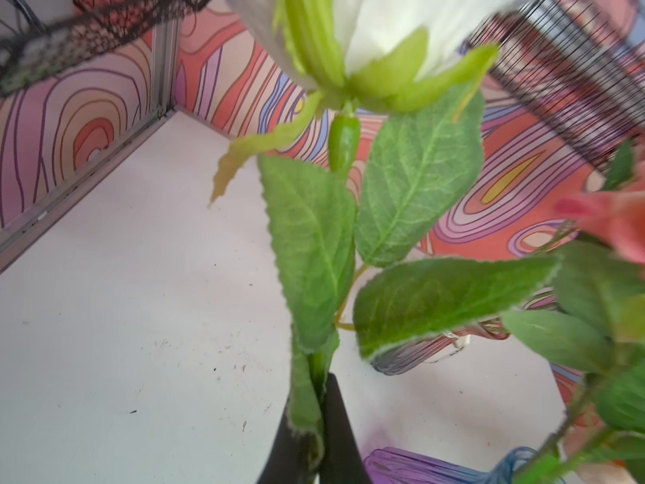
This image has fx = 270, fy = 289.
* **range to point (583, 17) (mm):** 428
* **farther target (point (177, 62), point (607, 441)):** point (177, 62)
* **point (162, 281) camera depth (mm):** 380
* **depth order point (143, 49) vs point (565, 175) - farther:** point (565, 175)
